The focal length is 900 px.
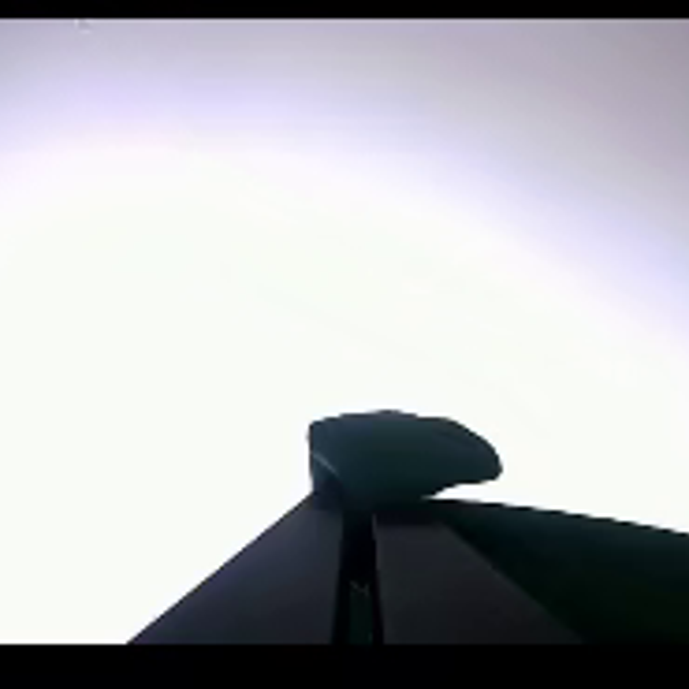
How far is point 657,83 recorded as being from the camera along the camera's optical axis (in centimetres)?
50.8

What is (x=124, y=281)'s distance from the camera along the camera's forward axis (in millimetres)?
454

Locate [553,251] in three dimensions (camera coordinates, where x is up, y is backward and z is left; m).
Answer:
(0.051, -0.485, -0.113)

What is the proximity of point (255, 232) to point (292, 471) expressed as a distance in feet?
0.411

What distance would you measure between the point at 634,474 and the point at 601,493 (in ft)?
0.072

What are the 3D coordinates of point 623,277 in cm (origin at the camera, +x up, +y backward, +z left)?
(3.7, -48.7, -15.2)

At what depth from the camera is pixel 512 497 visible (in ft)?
1.531

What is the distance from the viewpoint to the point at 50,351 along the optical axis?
446mm

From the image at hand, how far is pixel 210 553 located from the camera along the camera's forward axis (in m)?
0.454

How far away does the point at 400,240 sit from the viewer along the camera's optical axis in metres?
0.477

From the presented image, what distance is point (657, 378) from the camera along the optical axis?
490mm

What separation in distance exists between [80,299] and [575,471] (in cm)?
27.4

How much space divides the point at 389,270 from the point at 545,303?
0.284 feet

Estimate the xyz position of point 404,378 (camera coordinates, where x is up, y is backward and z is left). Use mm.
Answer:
(-18, -475, -32)

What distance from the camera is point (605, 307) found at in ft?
1.590

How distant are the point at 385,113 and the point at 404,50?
0.133 feet

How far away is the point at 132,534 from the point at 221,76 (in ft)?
0.810

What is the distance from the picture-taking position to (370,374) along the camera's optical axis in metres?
0.471
